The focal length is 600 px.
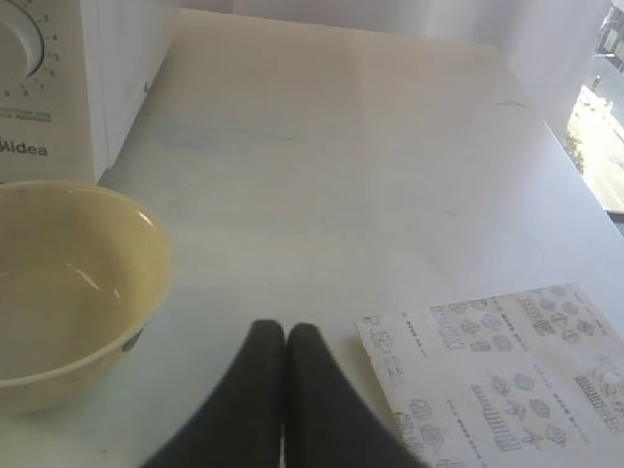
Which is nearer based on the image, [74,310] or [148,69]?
[74,310]

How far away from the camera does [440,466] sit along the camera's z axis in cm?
28.5

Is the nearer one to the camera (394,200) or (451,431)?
(451,431)

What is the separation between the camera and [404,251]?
0.41 metres

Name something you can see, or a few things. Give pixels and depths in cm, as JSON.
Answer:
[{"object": "bowl", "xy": [23, 292], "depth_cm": 32.0}, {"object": "printed paper sheet", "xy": [521, 386], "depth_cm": 32.5}]

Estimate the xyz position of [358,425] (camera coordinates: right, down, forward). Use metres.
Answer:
(0.006, 0.025, 0.082)

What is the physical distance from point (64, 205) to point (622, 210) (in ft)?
5.92

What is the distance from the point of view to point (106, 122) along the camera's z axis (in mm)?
386

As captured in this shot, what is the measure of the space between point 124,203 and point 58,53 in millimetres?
89

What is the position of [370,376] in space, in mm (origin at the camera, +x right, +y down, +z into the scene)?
(31, 75, 328)

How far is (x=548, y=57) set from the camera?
2.477 ft

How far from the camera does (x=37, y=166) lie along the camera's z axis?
14.54 inches

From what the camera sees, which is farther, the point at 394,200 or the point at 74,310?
the point at 394,200

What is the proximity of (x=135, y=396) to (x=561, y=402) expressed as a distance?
0.703 ft

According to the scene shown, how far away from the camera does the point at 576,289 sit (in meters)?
0.39

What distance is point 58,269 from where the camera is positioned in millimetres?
333

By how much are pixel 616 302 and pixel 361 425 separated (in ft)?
1.21

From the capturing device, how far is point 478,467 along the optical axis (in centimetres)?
28.7
